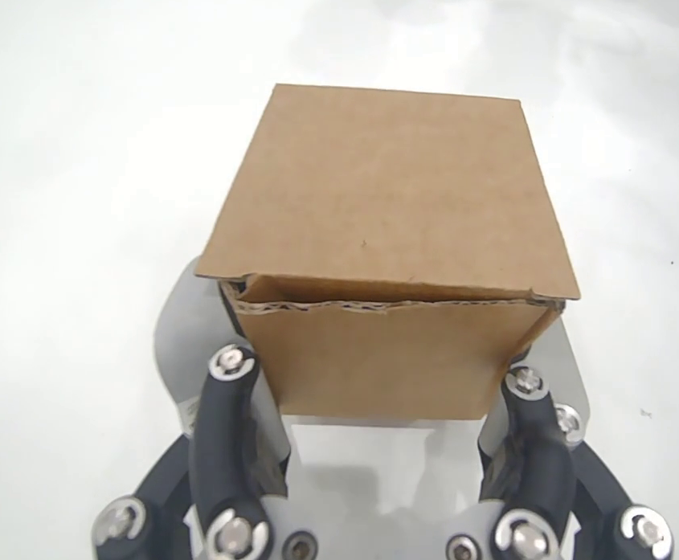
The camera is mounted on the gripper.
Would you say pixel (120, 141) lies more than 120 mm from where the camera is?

yes

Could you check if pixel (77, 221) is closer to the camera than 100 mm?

no

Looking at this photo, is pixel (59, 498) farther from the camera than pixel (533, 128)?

no

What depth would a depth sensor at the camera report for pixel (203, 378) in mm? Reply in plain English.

That's 90 mm.

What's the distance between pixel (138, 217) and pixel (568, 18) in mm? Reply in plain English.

Close to 366 mm.

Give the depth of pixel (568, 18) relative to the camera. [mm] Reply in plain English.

About 300 mm from the camera.

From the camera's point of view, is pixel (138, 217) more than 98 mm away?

yes

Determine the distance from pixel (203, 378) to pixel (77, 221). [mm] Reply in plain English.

153 mm

